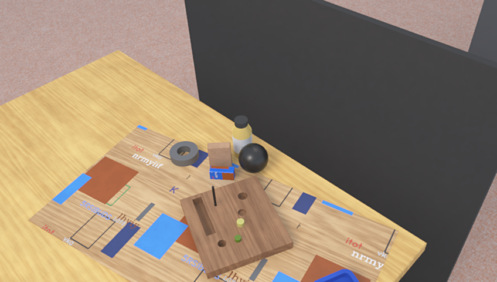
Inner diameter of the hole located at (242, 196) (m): 0.02 metres
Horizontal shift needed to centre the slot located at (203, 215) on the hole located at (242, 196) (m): 0.09 metres
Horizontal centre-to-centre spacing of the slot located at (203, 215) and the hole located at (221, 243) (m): 0.08 metres
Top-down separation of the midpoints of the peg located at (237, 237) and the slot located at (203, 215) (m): 0.09 metres
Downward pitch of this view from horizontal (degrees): 42°
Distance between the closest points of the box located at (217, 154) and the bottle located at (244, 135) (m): 0.02 metres
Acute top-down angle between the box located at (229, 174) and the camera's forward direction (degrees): 81°
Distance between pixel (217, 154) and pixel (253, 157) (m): 0.08 metres
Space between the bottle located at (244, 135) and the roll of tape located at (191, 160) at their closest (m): 0.08 metres
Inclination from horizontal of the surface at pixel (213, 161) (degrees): 90°
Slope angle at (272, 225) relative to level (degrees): 0°
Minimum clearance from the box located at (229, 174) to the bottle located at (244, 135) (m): 0.05 metres
